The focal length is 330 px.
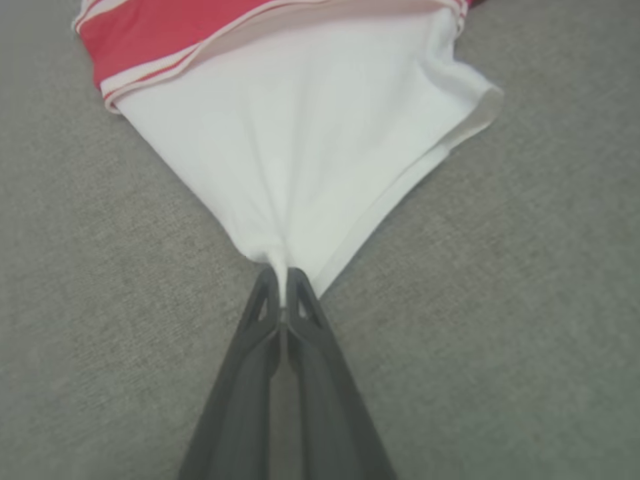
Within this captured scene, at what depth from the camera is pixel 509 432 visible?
0.096 meters

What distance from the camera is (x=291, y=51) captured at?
13.3 centimetres

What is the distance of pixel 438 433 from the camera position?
9.6 cm

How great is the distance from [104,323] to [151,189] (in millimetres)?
52

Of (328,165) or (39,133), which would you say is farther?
(39,133)

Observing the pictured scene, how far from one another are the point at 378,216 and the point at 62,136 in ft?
0.477

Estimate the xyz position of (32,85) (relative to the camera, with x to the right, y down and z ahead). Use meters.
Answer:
(-0.156, -0.085, 0.159)

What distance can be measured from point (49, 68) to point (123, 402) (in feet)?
0.604

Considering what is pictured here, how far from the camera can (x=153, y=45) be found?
0.139 m

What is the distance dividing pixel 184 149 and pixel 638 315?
160mm

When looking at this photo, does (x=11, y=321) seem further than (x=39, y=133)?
No

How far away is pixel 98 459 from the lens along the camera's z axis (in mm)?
92

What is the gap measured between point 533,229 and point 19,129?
225 millimetres

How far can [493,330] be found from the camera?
0.105 metres

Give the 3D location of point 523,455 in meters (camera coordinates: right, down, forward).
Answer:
(0.055, 0.059, 0.094)

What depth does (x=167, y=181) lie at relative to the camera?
0.123 meters

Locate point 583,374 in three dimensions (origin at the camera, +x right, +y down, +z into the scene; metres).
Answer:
(0.076, 0.039, 0.101)

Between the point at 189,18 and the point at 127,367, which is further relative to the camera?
the point at 189,18

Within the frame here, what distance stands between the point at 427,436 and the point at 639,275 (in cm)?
8.4

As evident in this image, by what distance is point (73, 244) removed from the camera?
0.116 meters

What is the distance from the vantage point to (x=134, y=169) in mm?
126
